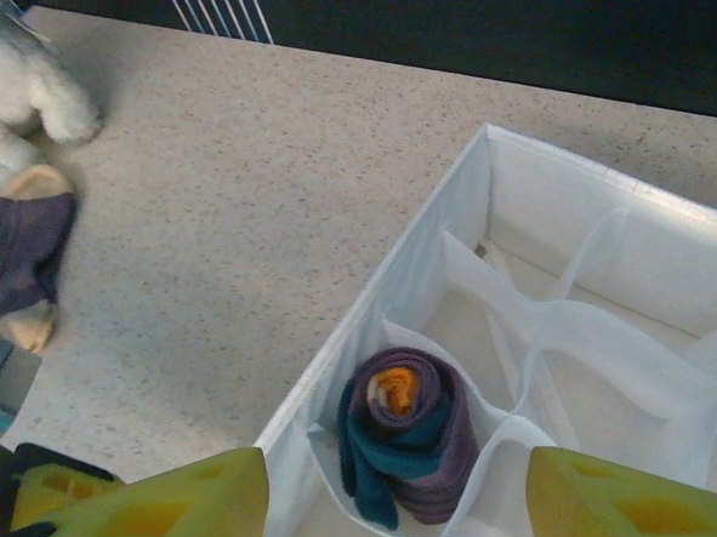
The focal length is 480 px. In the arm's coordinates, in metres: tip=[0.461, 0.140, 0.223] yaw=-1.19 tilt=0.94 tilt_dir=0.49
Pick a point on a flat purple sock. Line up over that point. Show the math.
Flat purple sock: pixel (27, 255)
Where the gripper would land: (445, 513)
Error right in the image ≈ -0.346 m
Error up in the image ≈ 0.204 m
Image right, in the arm's axes = (cos(yaw), sin(yaw)) = (cos(-1.19), sin(-1.19)) = (0.372, -0.928)
Image up, in the arm's axes = (-sin(yaw), cos(yaw)) = (0.928, 0.372)
Move = error right × image right + error up × image up = -0.346 × (0.372, -0.928) + 0.204 × (0.928, 0.372) = (0.061, 0.397) m
Goal = tip + move = (0.461, 0.140) + (0.061, 0.397) = (0.522, 0.537) m
Length of the move = √(0.061² + 0.397²) = 0.402 m
Lined up before moving (within 0.02 m)? 0.402 ≥ 0.02, so no
